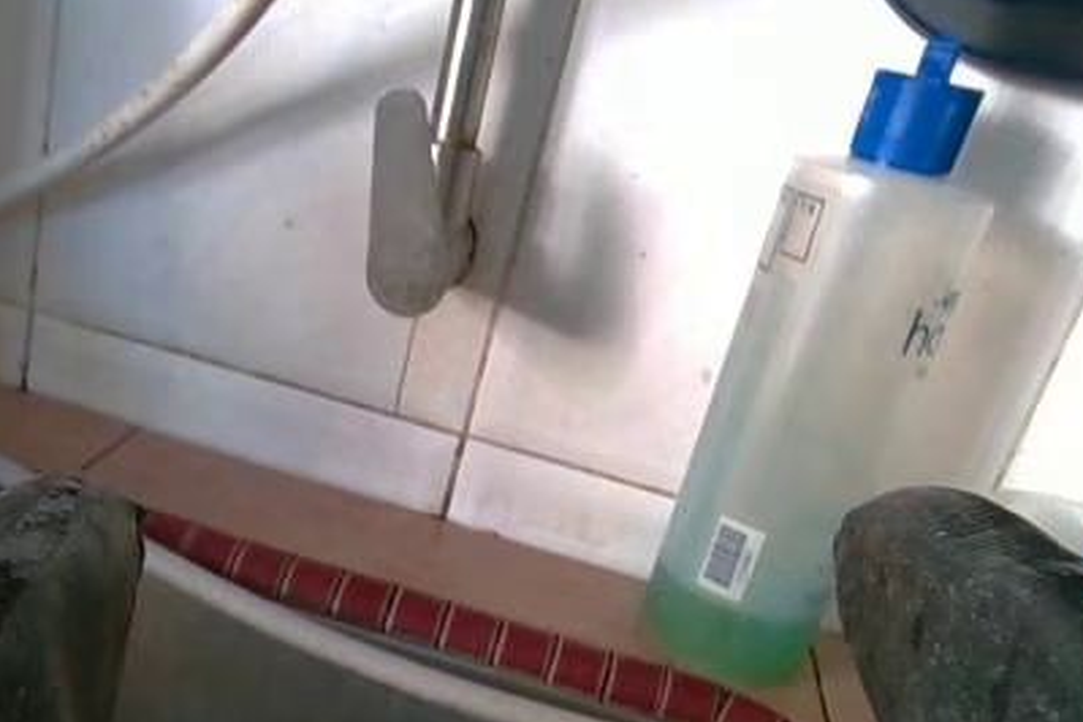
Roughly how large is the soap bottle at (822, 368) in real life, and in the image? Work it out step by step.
Real span ≈ 21.8 cm
Edges: (704, 675), (949, 42)
Span in the image = sqrt((949 - 704)^2 + (675 - 42)^2) = 679 px
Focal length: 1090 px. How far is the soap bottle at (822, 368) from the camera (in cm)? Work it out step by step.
Depth = focal length * real span / span in the image = 1090 * 21.8 / 679 = 35.0 cm
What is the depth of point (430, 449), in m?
0.450
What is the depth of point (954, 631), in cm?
8.1
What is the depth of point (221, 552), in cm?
39.6
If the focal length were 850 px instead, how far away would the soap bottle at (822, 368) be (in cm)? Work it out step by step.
Depth = focal length * real span / span in the image = 850 * 21.8 / 679 = 27.3 cm
